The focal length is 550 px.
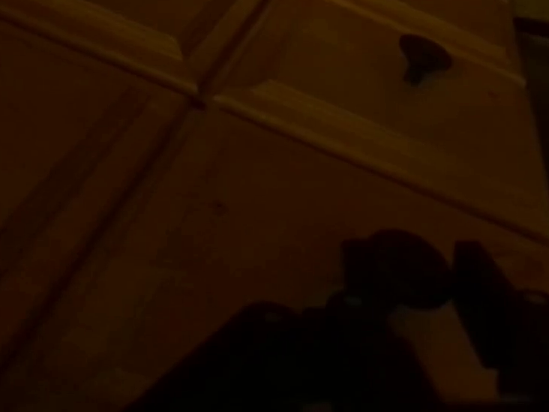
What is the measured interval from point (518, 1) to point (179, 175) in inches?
25.78

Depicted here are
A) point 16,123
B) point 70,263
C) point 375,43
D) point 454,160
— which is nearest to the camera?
point 70,263

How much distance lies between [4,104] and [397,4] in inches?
10.41

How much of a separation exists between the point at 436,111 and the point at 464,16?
0.144 m

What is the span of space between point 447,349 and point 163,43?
18.3 centimetres

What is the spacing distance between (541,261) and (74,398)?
0.195 metres

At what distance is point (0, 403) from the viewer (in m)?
0.134

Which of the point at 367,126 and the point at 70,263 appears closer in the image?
the point at 70,263

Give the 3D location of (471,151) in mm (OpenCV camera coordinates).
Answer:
(102, -28, 278)

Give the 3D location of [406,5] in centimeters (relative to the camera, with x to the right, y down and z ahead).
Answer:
(9.1, -13.7, 37.2)

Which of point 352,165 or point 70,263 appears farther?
point 352,165

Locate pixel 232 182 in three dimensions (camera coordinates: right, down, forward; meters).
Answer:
(-0.016, -0.009, 0.211)

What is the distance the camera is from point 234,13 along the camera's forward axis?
0.992ft

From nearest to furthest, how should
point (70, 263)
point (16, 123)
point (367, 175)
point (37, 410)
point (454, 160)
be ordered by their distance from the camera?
1. point (37, 410)
2. point (70, 263)
3. point (16, 123)
4. point (367, 175)
5. point (454, 160)

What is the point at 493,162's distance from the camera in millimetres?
277

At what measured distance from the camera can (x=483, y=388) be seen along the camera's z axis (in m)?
0.176

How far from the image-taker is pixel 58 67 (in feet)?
0.738

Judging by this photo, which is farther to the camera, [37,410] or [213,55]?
[213,55]

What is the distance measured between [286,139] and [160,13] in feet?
0.323

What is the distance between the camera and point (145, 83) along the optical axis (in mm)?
235

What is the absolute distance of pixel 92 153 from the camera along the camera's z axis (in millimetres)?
198

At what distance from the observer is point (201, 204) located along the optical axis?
0.649 ft

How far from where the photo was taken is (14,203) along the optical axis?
0.173 metres
